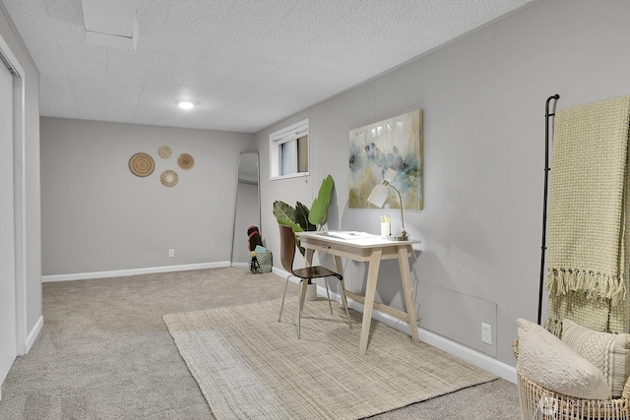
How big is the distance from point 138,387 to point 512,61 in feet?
9.46

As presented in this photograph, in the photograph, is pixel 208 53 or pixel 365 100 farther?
pixel 365 100

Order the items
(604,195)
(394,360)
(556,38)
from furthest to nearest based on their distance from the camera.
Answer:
(394,360) → (556,38) → (604,195)

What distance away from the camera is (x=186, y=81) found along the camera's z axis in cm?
360

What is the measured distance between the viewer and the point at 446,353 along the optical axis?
2730 millimetres

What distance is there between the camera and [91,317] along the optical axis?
3637 mm

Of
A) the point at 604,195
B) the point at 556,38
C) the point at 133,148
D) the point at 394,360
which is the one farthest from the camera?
the point at 133,148

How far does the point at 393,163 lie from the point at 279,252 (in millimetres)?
2781

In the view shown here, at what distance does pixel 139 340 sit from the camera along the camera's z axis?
3.02 meters

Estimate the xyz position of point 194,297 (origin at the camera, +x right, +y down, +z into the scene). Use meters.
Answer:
(-1.34, 0.97, 4.37)

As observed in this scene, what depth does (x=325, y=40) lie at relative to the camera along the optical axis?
2.68 m

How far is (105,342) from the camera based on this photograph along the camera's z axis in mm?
2975

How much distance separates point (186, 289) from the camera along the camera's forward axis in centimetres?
475

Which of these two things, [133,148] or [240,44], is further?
[133,148]

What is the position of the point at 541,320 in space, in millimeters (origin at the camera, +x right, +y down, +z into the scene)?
(1229, 597, 2133)

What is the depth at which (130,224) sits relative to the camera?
18.7 feet

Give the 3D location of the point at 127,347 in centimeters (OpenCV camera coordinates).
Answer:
(-137, 101, 288)

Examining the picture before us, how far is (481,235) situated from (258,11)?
6.30ft

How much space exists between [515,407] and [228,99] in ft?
12.2

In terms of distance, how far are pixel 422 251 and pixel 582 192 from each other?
4.21 feet

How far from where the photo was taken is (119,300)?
4.25m

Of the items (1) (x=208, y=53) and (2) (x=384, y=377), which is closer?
(2) (x=384, y=377)

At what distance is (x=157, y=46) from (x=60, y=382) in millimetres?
2255
